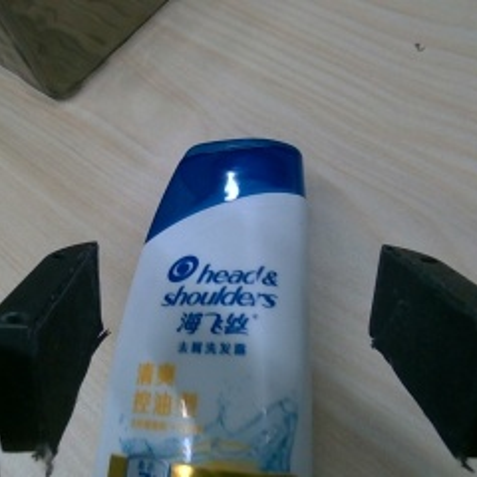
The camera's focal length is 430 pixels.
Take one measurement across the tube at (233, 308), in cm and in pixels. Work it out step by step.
True size ≈ 5.2 cm
Opposite edges: (126, 308), (305, 308)
Size in the image = 305 − 126 = 179 px
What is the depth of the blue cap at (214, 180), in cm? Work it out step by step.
True size ≈ 4.8 cm
Opposite edges: (164, 195), (301, 155)
Size in the image = √((301 − 164)² + (195 − 155)²) = 143 px
Distance from the camera = focal length × true size ÷ size in the image = 430 × 4.8 ÷ 143 = 14.4 cm
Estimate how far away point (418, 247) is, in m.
0.15
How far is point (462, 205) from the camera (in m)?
0.16
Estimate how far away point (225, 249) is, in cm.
12.7
